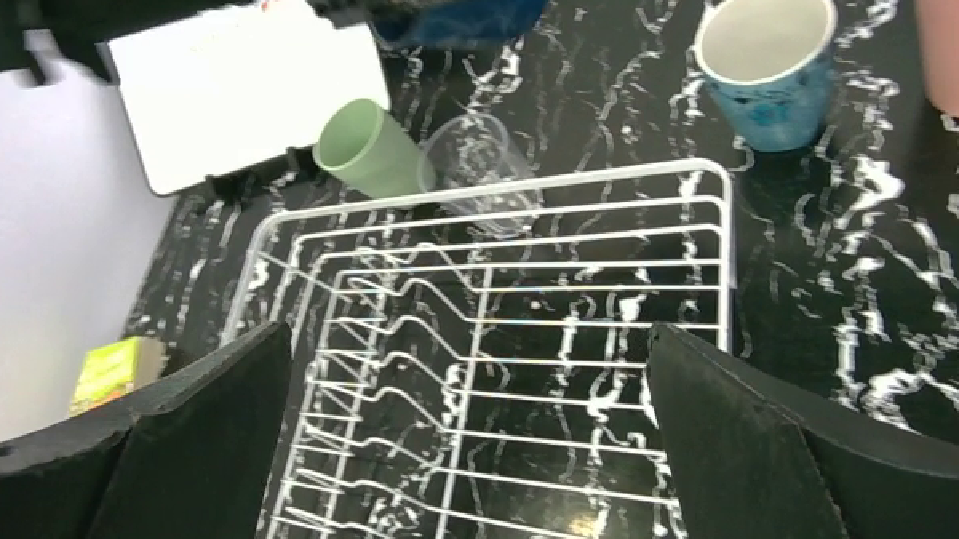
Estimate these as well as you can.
finger-to-dish rack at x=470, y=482 gap:
14 inches.
hand lateral shift for the green cup at x=385, y=171:
3 inches left.
gripper tip distance to the pink cup at x=947, y=10:
14 inches.
lateral move to align with the teal cup at x=764, y=58:
8 inches right.
